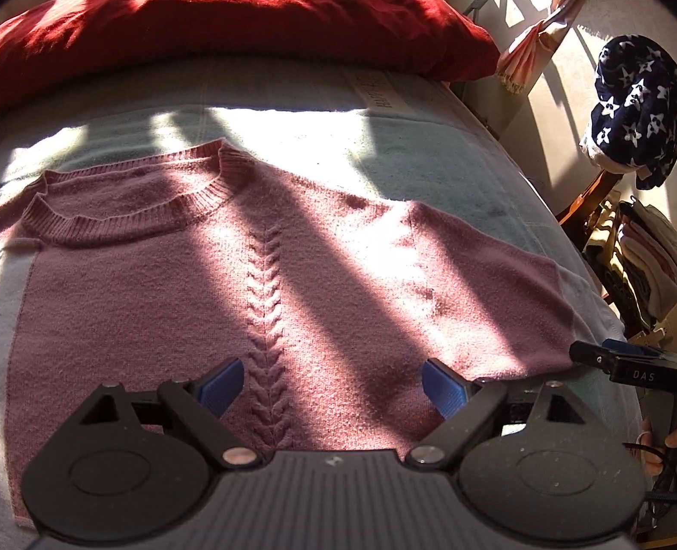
I'd like to know the distance between the sweater near (260, 271) and the bed near (423, 160).
Approximately 244 mm.
Can you tell how far the sweater near (260, 271) is from the camera?
It's about 203 mm away.
Distance from point (584, 118) to point (121, 471)?
1617 mm
Is point (534, 85) more in the foreground than the bed near (423, 160)? Write 1 for yes and 0 for no.
0
Guess how far point (121, 471) is from the lens.
Maybe 45 mm.
What's the depth to point (547, 446)?
Close to 53 mm.
Which is nearest the camera out of point (584, 118) and point (382, 349)?
Point (382, 349) is the nearer one.
Camera distance of point (515, 345)?
226 mm or so.
